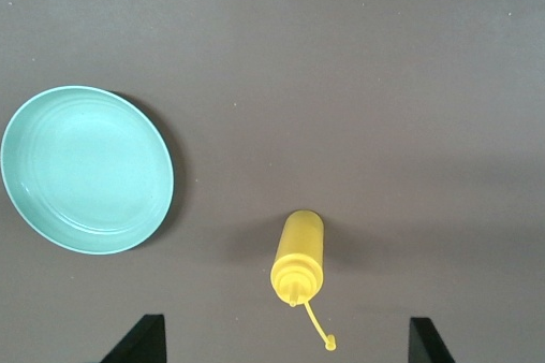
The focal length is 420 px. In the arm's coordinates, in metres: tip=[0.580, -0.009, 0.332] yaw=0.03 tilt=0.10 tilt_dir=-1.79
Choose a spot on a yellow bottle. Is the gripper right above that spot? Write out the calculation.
Yellow bottle: at (297, 277)
Going straight down, the gripper lands at: (312, 165)
Gap right in the image ~ -0.010 m
Gap up in the image ~ -0.073 m
Image right, in the arm's axes = (cos(yaw), sin(yaw)) = (cos(0.03), sin(0.03)) = (1.000, 0.030)
Image up, in the arm's axes = (-sin(yaw), cos(yaw)) = (-0.030, 1.000)
Move = gap right * image right + gap up * image up = -0.010 * (1.000, 0.030) + (-0.073) * (-0.030, 1.000) = (-0.008, -0.073) m
Goal = tip + move = (0.580, -0.009) + (-0.008, -0.073) = (0.572, -0.082) m
Distance to move = sqrt((-0.008)**2 + (-0.073)**2) = 0.073 m
Lined up (within 0.02 m)? 0.073 >= 0.02, so no
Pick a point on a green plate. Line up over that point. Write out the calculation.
Green plate: at (87, 164)
Going straight down, the gripper lands at: (312, 165)
Gap right in the image ~ -0.267 m
Gap up in the image ~ 0.004 m
Image right, in the arm's axes = (cos(yaw), sin(yaw)) = (cos(0.03), sin(0.03)) = (1.000, 0.030)
Image up, in the arm's axes = (-sin(yaw), cos(yaw)) = (-0.030, 1.000)
Move = gap right * image right + gap up * image up = -0.267 * (1.000, 0.030) + 0.004 * (-0.030, 1.000) = (-0.267, -0.004) m
Goal = tip + move = (0.580, -0.009) + (-0.267, -0.004) = (0.313, -0.013) m
Distance to move = sqrt((-0.267)**2 + (-0.004)**2) = 0.267 m
Already lined up (within 0.02 m)? 0.267 >= 0.02, so no
